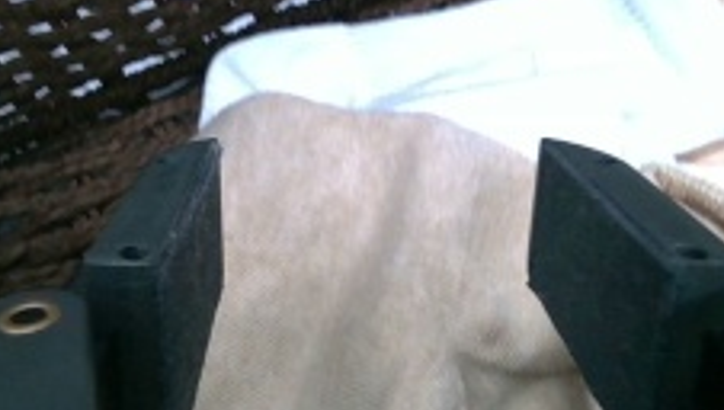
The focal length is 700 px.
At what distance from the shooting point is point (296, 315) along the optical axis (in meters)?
0.133

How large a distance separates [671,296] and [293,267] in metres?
0.078

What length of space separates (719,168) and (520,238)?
8.2 cm

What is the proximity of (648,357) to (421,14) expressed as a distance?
0.532 feet

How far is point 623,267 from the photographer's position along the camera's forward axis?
0.080 meters

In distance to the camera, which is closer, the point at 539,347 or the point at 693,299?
the point at 693,299

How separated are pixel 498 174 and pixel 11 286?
130 millimetres

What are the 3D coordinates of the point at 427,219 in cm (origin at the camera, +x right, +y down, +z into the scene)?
(1.2, 0.3, 13.8)

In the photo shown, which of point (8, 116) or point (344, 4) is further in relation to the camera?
point (344, 4)

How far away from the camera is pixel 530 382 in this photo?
12.8 centimetres

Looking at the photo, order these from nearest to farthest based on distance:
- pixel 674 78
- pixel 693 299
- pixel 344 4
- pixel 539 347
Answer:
pixel 693 299 < pixel 539 347 < pixel 674 78 < pixel 344 4

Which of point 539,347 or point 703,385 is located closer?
point 703,385

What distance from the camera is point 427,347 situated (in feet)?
0.411

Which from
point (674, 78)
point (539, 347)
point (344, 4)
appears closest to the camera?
point (539, 347)

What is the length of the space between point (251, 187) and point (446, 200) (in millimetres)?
39

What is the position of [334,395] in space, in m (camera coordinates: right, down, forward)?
(-0.005, 0.033, 0.125)

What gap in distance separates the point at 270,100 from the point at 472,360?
0.223ft

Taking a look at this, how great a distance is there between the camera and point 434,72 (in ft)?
0.641

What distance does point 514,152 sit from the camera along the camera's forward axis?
150mm

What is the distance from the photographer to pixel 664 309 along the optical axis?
7.2cm

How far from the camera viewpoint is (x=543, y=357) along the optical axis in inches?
4.82

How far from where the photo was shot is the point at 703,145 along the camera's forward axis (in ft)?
0.609

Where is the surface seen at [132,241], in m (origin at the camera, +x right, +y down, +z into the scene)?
(-0.025, 0.004, 0.073)
